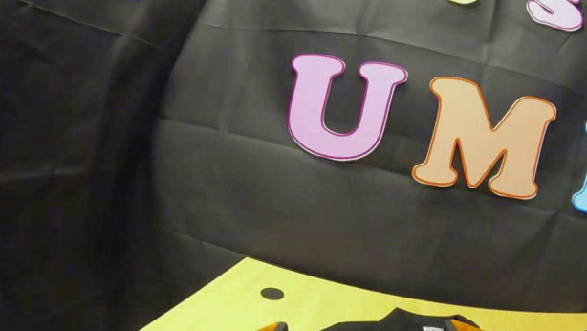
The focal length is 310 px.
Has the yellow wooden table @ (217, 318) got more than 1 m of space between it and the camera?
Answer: no
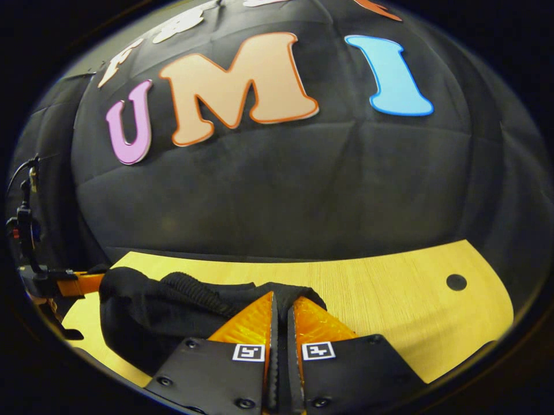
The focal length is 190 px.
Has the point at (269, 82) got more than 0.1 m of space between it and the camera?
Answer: yes
